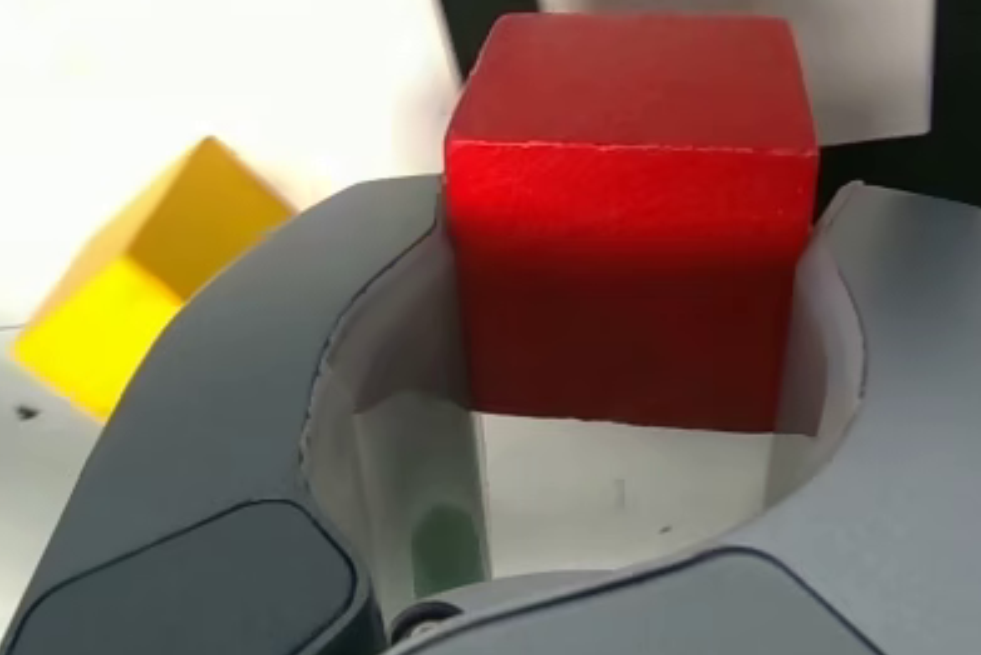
Quick one: is the red cube seen at (633,207) under 7 centimeters wide? Yes or no? Yes.
The yellow cube seen at (141,289) or the red cube seen at (633,207), farther from camera? The yellow cube.
Not the pixel distance, the real one: how far is the red cube seen at (633,207) from the yellow cube seen at (141,289)? 9.5 centimeters.
